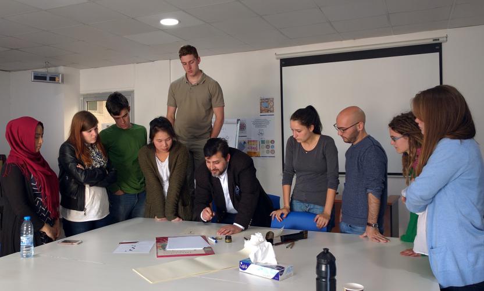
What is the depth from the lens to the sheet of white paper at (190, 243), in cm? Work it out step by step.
Opposite edges: (166, 247), (210, 245)
Physical size parallel to the image plane ~ 25.5 cm
Apparent size = sqrt((210 - 166)**2 + (247 - 245)**2) = 44 px
Focal length ~ 400 px
Distance = focal length * physical size / apparent size = 400 * 25.5 / 44 = 231.8 cm
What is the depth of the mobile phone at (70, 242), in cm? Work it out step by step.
Opposite edges: (59, 241), (82, 242)
Physical size parallel to the image plane ~ 13.8 cm
Apparent size = sqrt((82 - 59)**2 + (242 - 241)**2) = 23 px
Distance = focal length * physical size / apparent size = 400 * 13.8 / 23 = 240.0 cm
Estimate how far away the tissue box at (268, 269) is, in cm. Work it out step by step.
Opposite edges: (239, 264), (293, 274)
Physical size parallel to the image plane ~ 23.7 cm
Apparent size = sqrt((293 - 239)**2 + (274 - 264)**2) = 55 px
Distance = focal length * physical size / apparent size = 400 * 23.7 / 55 = 172.4 cm
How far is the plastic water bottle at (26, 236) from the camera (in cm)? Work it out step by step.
Opposite edges: (27, 216), (26, 258)
Physical size parallel to the image plane ~ 21.9 cm
Apparent size = sqrt((27 - 26)**2 + (258 - 216)**2) = 42 px
Distance = focal length * physical size / apparent size = 400 * 21.9 / 42 = 208.6 cm
